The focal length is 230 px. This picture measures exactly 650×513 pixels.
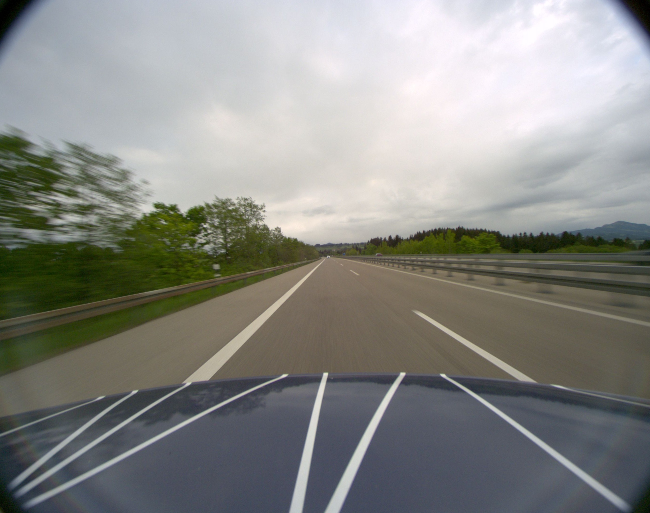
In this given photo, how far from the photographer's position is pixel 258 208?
3540cm

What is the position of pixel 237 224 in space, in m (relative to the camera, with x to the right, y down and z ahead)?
(-9.53, -3.67, 24.42)

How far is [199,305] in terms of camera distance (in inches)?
346

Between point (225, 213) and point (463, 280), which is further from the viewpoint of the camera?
point (225, 213)

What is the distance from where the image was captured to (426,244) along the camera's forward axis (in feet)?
203

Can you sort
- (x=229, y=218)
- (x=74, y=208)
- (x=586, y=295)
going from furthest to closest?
(x=229, y=218)
(x=74, y=208)
(x=586, y=295)

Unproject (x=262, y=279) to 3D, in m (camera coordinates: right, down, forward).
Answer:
(-4.96, 1.59, 17.78)

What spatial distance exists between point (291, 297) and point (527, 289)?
9.34 meters

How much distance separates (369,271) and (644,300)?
16.1 meters

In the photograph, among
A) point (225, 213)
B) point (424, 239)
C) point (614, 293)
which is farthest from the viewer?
point (424, 239)

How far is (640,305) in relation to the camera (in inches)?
233

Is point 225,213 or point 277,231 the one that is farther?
point 277,231

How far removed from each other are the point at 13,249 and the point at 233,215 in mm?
17320

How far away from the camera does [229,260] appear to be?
30.3 meters

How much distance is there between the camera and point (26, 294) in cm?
934

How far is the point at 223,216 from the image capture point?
27.3 meters

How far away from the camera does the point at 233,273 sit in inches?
917

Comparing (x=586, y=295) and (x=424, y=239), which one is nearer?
(x=586, y=295)

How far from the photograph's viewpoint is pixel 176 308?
327 inches

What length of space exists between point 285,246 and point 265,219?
15804mm

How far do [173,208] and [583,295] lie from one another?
2883 cm

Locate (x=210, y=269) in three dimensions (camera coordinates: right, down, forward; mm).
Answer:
(-13156, 1142, 25870)

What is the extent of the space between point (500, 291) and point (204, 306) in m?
11.3
